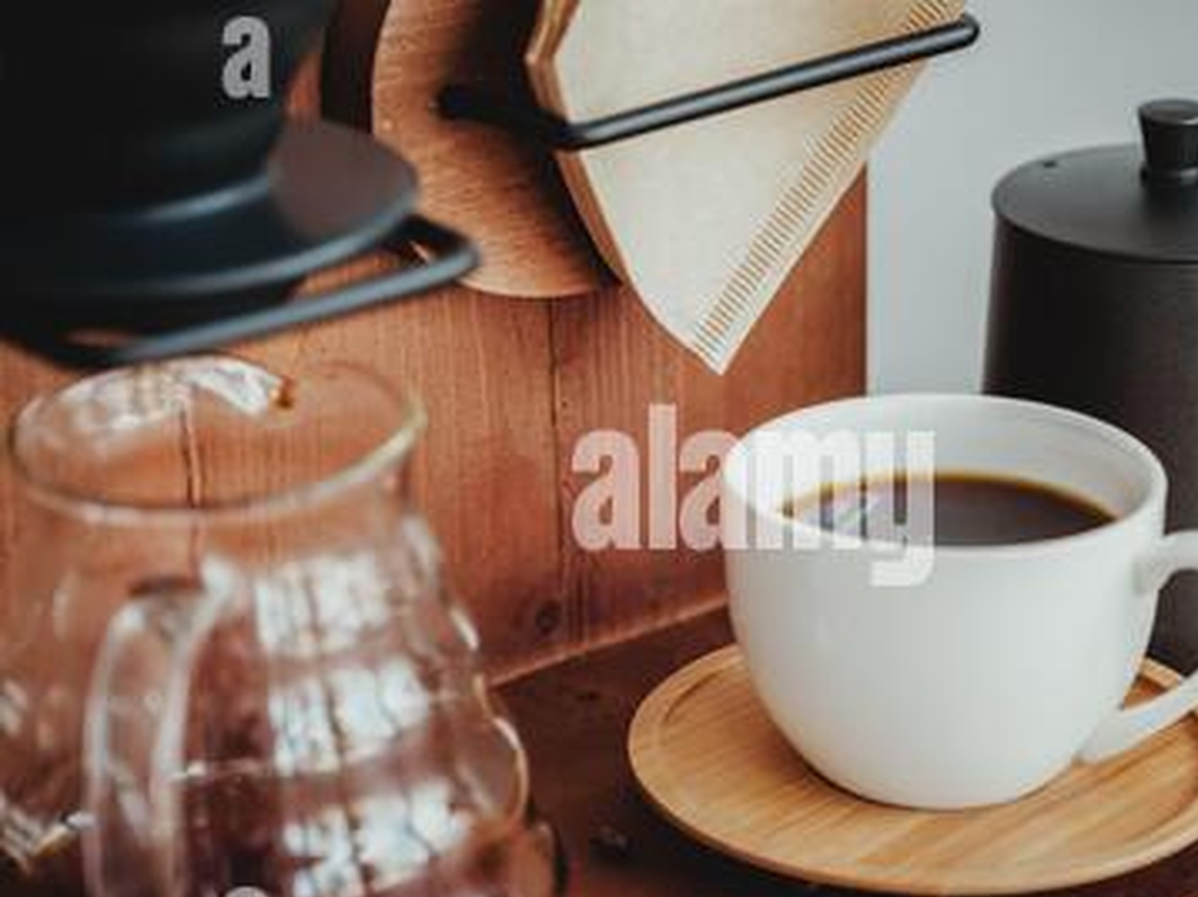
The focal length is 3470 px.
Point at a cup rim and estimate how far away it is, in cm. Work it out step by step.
Pixel: (972, 403)
Opposite edges: (724, 470), (1166, 480)
Span in pixels = √((1166 − 724)² + (480 − 470)²) = 442 px
Physical span ≈ 9.7 cm
Depth = focal length × physical span / span in pixels = 3470 × 9.7 / 442 = 76.2 cm
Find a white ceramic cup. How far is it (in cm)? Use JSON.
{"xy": [972, 610], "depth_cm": 73.6}
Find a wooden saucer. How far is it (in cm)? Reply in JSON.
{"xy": [918, 848], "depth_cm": 75.5}
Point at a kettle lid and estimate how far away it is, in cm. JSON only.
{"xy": [1176, 195], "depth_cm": 85.7}
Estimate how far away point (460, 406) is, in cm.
83.0
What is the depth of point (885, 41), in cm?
82.0
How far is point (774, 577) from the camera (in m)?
0.750
